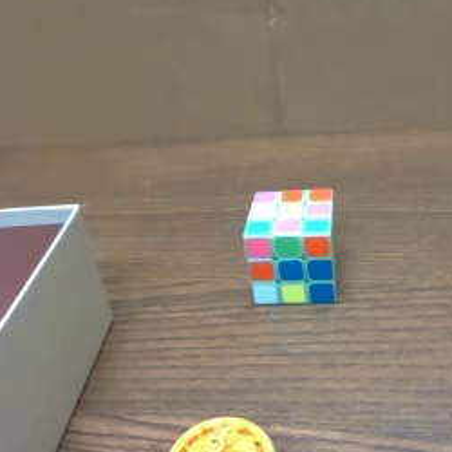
gripper aperture needed for the colour cube?
A. 10 centimeters B. 6 centimeters C. 19 centimeters
B. 6 centimeters
the depth at the colour cube?
A. 53 centimeters B. 78 centimeters C. 37 centimeters
C. 37 centimeters
